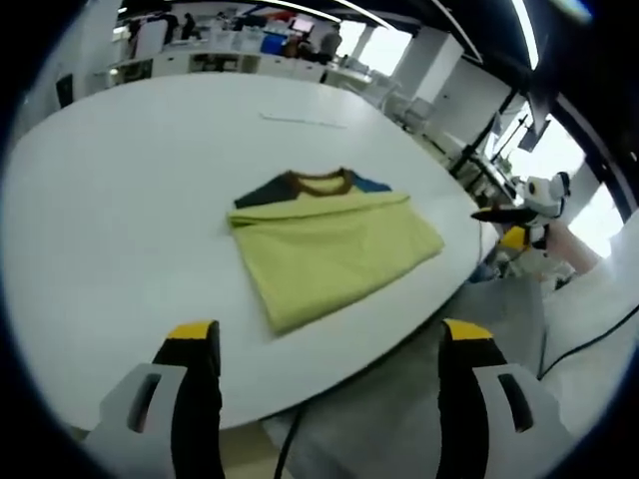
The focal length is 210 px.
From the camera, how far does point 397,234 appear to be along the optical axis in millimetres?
369

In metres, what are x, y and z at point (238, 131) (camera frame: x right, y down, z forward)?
(-0.200, -0.230, 0.402)

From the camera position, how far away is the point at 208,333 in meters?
0.082

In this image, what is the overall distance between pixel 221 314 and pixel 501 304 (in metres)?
0.444

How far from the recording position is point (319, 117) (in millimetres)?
612

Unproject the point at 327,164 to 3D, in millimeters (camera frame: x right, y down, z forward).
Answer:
(0, -149, 433)

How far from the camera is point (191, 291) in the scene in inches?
7.29

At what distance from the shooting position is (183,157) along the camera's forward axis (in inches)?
11.66

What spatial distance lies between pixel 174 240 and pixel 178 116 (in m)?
0.394

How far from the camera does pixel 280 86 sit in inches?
29.09

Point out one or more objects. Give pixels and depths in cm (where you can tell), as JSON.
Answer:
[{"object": "white round counter", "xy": [110, 200]}, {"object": "brown collar", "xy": [324, 194], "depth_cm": 35.8}]

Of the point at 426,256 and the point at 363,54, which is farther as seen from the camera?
the point at 363,54

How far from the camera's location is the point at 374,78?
210.9 centimetres

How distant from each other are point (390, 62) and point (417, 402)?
5921 mm

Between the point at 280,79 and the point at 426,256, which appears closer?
the point at 426,256

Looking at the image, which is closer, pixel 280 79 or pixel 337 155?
pixel 337 155

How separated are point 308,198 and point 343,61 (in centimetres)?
386.9

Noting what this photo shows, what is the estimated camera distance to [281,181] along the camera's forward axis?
0.336 m
